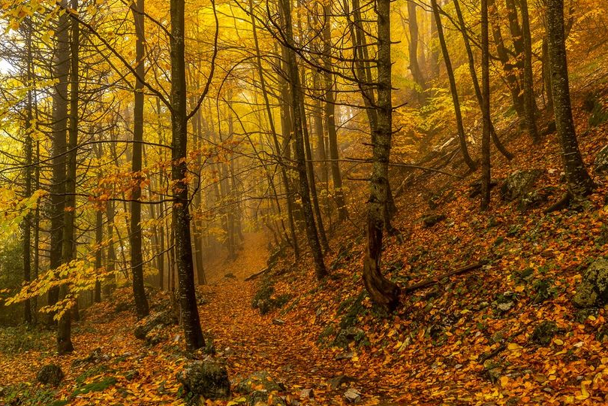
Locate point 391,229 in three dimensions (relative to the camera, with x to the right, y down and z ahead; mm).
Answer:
(2219, 595, 11544)

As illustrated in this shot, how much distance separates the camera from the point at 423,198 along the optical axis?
43.0 feet

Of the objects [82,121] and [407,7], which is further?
[407,7]

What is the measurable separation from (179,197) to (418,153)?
46.6ft

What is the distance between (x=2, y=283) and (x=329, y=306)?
15626 mm

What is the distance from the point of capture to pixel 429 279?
8.00m

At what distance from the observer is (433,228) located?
10419mm

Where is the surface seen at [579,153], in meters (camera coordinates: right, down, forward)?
(4.72, -0.90, 7.59)

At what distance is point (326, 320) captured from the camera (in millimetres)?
9270

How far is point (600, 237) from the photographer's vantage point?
6.37 metres

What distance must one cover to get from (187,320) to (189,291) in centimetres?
54

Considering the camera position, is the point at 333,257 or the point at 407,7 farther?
the point at 407,7

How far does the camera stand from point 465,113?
60.6 feet

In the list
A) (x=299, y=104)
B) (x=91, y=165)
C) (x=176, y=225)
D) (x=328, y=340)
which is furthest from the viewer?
(x=91, y=165)

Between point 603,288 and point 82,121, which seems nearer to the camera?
point 603,288

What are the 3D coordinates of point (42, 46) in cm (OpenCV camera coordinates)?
(-770, -465, 1266)

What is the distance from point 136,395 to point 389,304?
156 inches

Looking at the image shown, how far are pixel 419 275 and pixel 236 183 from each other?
66.5 ft

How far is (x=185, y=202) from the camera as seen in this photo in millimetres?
6844

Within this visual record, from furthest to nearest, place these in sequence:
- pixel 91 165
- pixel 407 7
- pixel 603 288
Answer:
pixel 407 7 → pixel 91 165 → pixel 603 288

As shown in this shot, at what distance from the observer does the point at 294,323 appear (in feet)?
34.3

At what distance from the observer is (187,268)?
283 inches

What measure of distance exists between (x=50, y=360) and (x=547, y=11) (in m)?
13.1
